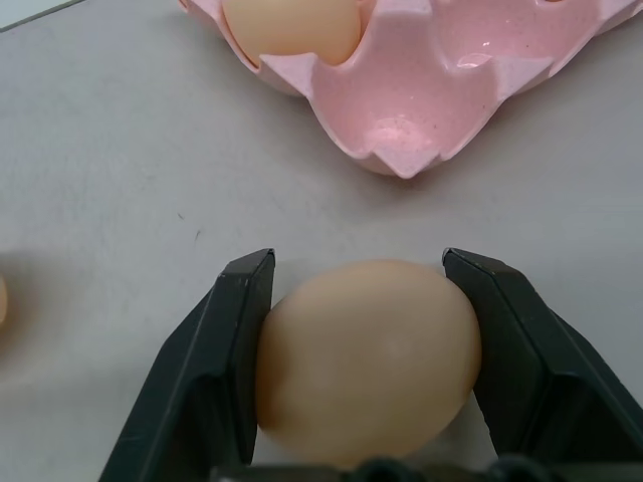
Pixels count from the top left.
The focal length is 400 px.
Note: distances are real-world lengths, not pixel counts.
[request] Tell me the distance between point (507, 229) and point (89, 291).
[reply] 11.5 cm
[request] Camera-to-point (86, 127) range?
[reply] 13.6 cm, roughly.
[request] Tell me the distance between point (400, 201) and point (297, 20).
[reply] They're about 5.8 cm apart.
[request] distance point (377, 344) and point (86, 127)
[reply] It's about 12.6 cm.
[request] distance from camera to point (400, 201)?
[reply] It's roughly 11.6 cm from the lens.
